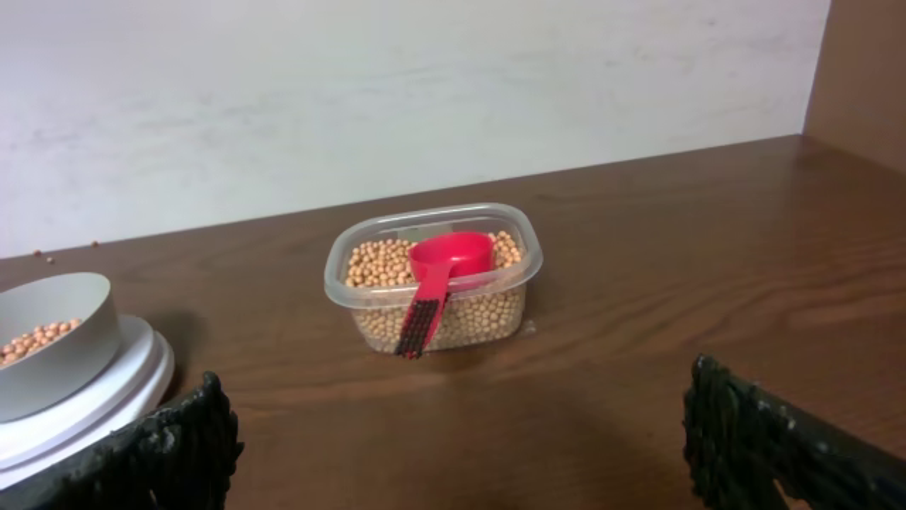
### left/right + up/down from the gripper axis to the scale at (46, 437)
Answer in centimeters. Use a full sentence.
The alignment correction needed for the scale at (46, 437) in the gripper's own frame is 25.0 cm to the left and 15.0 cm down.

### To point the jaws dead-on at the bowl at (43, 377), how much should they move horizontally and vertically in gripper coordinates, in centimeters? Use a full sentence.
Aligning the claw with the bowl at (43, 377) in gripper coordinates takes 25.1 cm to the left and 11.6 cm down.

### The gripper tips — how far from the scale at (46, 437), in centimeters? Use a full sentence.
The separation between the fingertips and the scale at (46, 437) measures 32.1 cm.

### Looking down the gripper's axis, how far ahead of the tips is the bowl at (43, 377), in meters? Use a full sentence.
In the gripper's forward direction, the gap from the tips to the bowl at (43, 377) measures 0.150 m.

